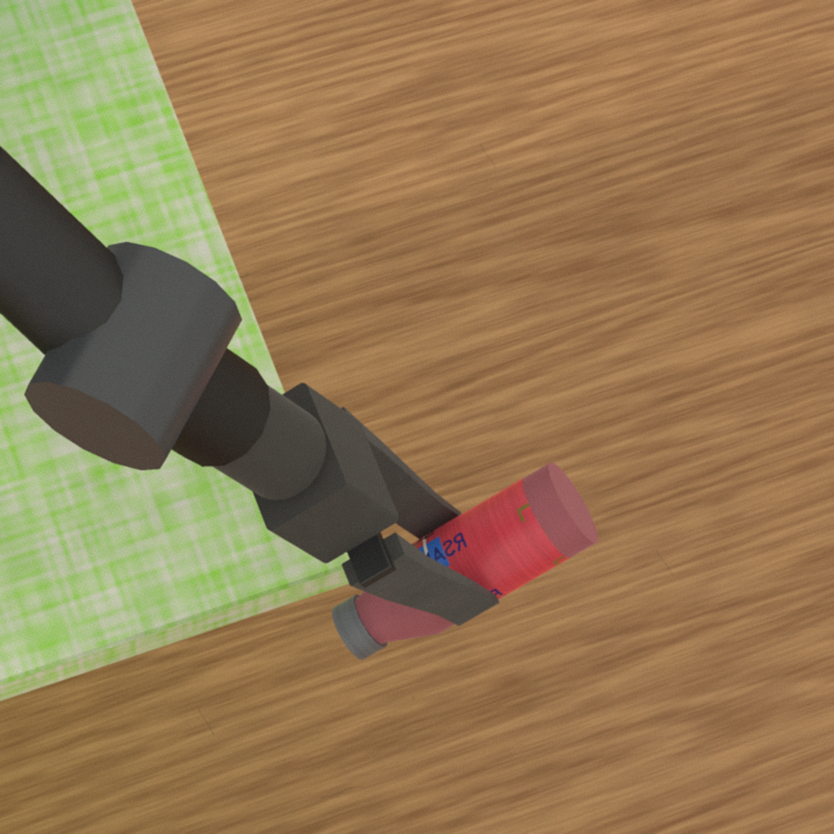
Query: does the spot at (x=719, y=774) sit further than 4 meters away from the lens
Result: No
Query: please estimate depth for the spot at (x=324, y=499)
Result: It's roughly 1.23 meters from the lens.
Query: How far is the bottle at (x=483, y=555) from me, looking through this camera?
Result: Roughly 1.37 meters.
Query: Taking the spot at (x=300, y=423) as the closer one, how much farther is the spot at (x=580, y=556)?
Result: The spot at (x=580, y=556) is farther by 1.05 meters.
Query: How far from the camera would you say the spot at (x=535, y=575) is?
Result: It's roughly 1.38 meters from the lens.
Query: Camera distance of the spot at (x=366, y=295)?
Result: 2.35 meters, roughly.
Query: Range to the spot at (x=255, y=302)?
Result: 2.34 meters.
